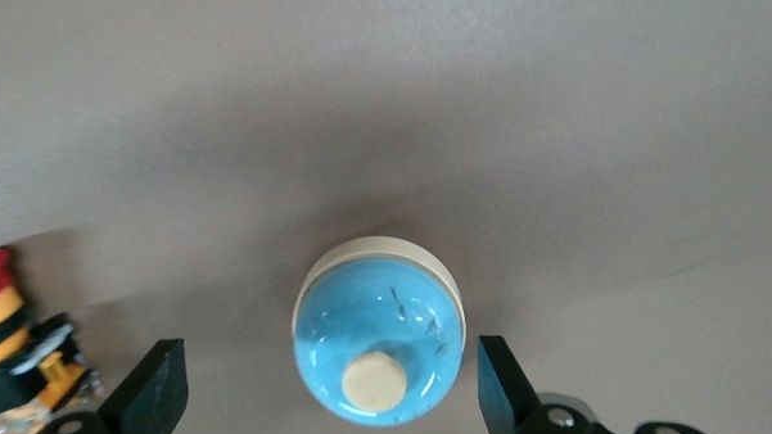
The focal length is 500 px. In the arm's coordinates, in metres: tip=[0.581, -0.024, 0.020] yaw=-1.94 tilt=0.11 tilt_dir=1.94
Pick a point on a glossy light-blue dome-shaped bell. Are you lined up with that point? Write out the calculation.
Glossy light-blue dome-shaped bell: at (379, 326)
Spot straight below the gripper: (330, 346)
Offset right in the picture ≈ 0.016 m
Offset up in the picture ≈ 0.011 m
Picture right, in the arm's axes = (cos(yaw), sin(yaw)) = (cos(-1.94), sin(-1.94)) = (-0.361, -0.933)
Picture up, in the arm's axes = (-sin(yaw), cos(yaw)) = (0.933, -0.361)
Move = offset right · picture right + offset up · picture up = 0.016 · (-0.361, -0.933) + 0.011 · (0.933, -0.361) = (0.004, -0.019) m
New position = tip + move = (0.581, -0.024) + (0.004, -0.019) = (0.585, -0.043) m
Distance to move = √(0.004² + (-0.019)²) = 0.019 m
Lined up (within 0.02 m)? 0.019 < 0.02, so yes
